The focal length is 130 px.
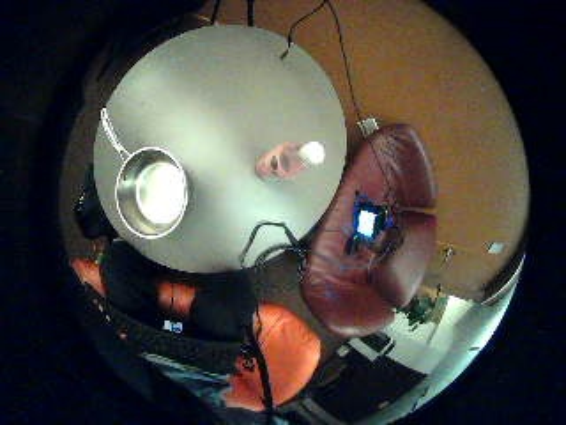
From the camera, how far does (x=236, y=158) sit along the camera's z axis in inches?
12.51

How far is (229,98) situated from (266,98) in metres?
0.110

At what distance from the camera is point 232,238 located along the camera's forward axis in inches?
12.97

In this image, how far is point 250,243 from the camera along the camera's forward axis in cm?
34.9

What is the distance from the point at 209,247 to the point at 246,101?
40.9cm

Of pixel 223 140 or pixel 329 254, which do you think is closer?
pixel 223 140

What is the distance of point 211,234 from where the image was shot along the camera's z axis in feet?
0.998

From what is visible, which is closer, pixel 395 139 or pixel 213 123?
pixel 213 123

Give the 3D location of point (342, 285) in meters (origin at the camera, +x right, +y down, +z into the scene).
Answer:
(0.206, 0.305, 0.429)

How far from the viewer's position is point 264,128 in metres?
0.341

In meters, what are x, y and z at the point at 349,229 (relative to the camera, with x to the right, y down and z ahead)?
(0.245, 0.097, 0.494)

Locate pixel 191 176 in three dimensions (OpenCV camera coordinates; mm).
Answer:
(-231, -69, 276)

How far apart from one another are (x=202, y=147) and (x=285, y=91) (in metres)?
0.317

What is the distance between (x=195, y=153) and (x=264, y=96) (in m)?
0.259

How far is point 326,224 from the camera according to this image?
18.10 inches

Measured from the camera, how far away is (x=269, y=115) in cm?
34.3

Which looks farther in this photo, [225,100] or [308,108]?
[308,108]

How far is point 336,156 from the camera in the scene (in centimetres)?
46.1

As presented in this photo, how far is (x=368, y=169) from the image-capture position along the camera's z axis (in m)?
0.531

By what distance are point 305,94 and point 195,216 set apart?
517 millimetres

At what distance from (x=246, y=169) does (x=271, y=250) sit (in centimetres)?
23.9
